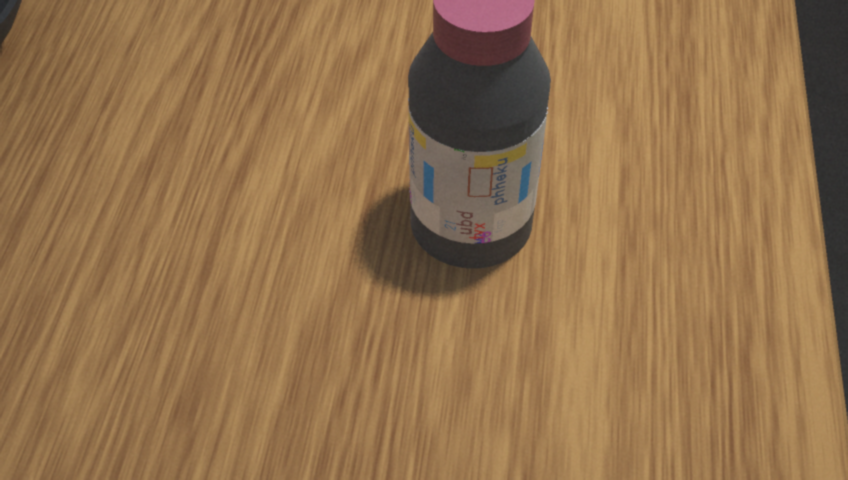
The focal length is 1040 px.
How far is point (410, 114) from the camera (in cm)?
33.8
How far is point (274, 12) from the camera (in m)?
0.464
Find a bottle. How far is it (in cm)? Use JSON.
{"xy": [476, 131], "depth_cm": 32.0}
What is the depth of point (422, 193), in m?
0.357
